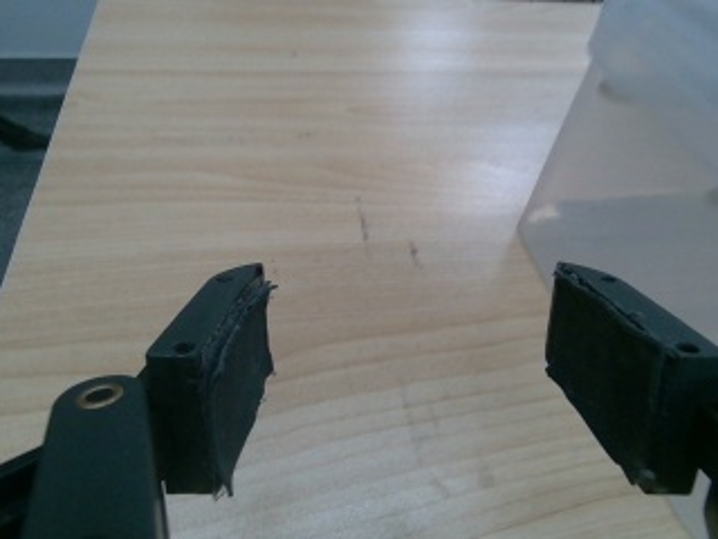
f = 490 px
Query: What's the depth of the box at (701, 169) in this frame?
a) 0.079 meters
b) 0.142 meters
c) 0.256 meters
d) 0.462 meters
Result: b
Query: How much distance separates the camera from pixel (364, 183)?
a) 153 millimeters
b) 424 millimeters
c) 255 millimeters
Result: c
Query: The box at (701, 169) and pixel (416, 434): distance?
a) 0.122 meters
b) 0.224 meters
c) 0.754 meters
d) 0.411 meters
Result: a
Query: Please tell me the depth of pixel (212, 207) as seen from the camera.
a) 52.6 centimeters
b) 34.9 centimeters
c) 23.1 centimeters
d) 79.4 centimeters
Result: c
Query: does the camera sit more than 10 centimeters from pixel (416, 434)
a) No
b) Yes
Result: b
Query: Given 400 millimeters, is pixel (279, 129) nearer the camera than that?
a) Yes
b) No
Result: a
